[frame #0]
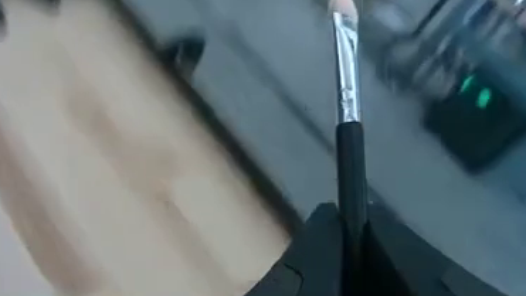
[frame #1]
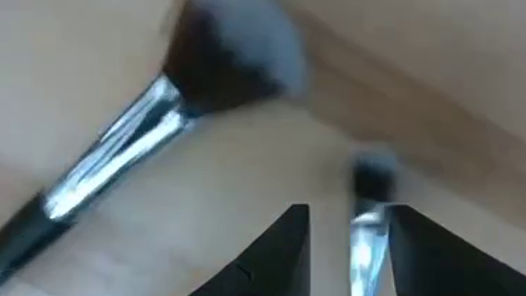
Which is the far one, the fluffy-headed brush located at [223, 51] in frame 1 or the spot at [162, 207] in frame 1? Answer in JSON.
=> {"value": "spot at [162, 207] in frame 1"}
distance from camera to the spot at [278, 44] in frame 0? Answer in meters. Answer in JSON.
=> {"value_m": 2.66}
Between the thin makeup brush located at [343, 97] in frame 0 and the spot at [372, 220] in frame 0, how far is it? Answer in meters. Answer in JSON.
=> {"value_m": 0.03}
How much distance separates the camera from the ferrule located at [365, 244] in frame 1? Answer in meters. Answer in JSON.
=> {"value_m": 0.12}
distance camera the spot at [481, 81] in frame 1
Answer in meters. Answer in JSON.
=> {"value_m": 0.10}
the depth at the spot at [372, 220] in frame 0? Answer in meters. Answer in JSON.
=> {"value_m": 0.09}
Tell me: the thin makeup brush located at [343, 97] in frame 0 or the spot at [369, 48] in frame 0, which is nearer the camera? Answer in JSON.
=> {"value": "thin makeup brush located at [343, 97] in frame 0"}
